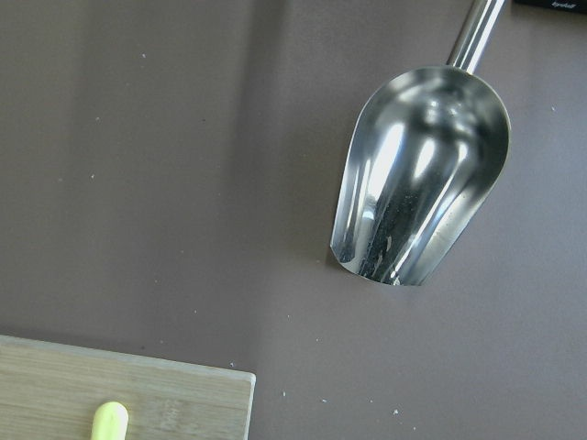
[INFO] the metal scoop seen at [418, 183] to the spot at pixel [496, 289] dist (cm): 10
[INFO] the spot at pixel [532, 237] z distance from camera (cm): 31
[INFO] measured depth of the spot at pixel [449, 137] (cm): 28
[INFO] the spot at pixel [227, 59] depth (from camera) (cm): 31
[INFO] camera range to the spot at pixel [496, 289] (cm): 31
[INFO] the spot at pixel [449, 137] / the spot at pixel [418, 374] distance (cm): 17
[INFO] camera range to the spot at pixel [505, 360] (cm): 30
